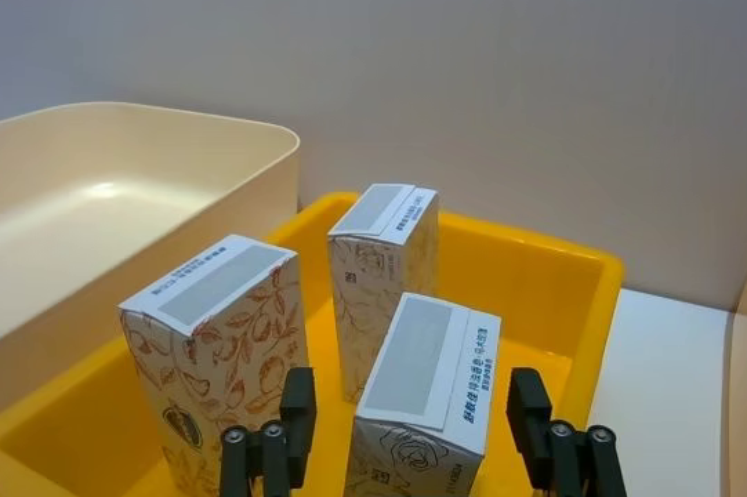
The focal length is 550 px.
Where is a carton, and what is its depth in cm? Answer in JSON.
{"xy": [214, 334], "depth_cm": 18.3}
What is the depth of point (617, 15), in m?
0.314
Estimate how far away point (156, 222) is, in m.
0.452
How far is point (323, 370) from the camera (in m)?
0.307
